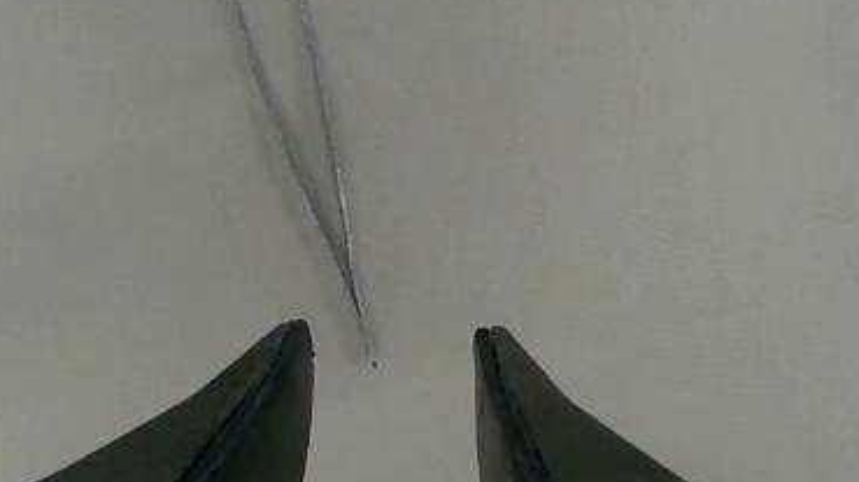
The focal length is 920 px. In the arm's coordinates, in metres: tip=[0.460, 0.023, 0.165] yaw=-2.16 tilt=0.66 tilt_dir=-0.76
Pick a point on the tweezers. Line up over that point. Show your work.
Tweezers: at (338, 229)
Spot straight below the gripper: (355, 184)
Error right in the picture ≈ -0.005 m
Error up in the picture ≈ -0.014 m
Picture right, in the arm's axes = (cos(yaw), sin(yaw)) = (cos(-2.16), sin(-2.16)) = (-0.556, -0.831)
Picture up, in the arm's axes = (-sin(yaw), cos(yaw)) = (0.831, -0.556)
Move = error right · picture right + error up · picture up = -0.005 · (-0.556, -0.831) + (-0.014) · (0.831, -0.556) = (-0.009, 0.012) m
Goal = tip + move = (0.460, 0.023) + (-0.009, 0.012) = (0.451, 0.035) m
Length of the move = √((-0.009)² + 0.012²) = 0.015 m
Lined up before the move (within 0.02 m)? 0.015 < 0.02, so yes
